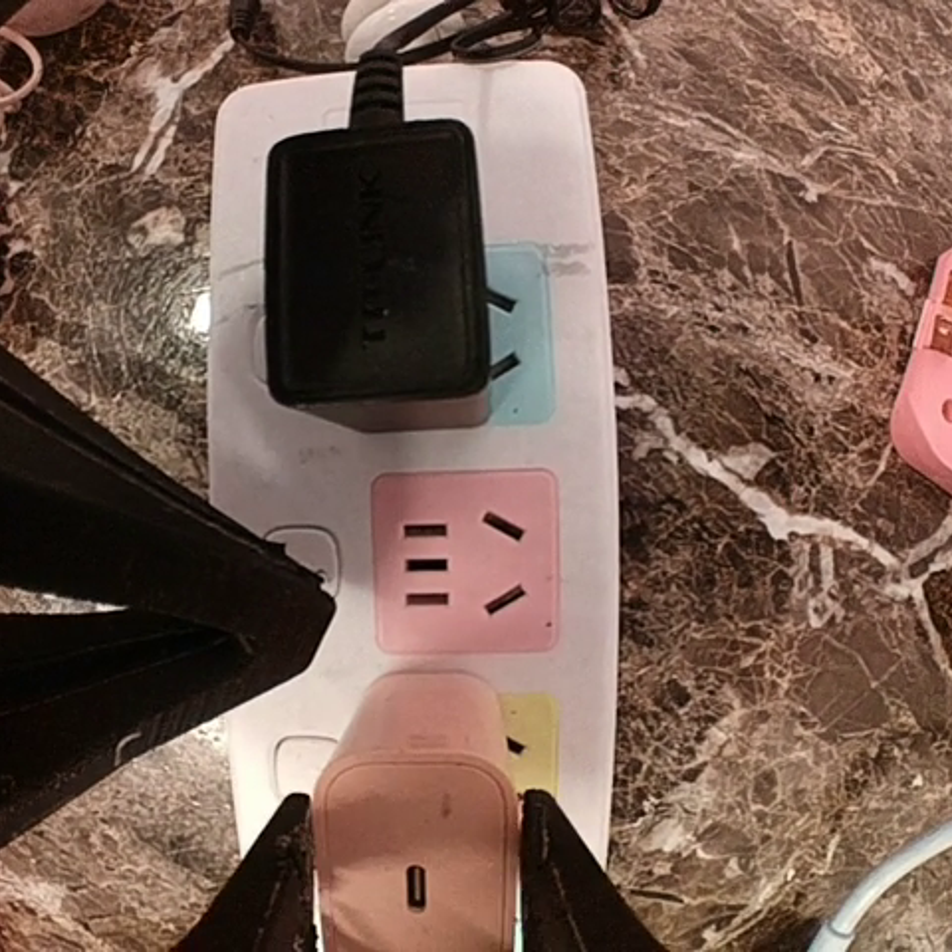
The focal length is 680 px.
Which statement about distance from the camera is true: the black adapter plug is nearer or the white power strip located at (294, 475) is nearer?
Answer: the black adapter plug is nearer
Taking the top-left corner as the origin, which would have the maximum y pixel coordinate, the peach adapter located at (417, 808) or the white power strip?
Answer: the peach adapter
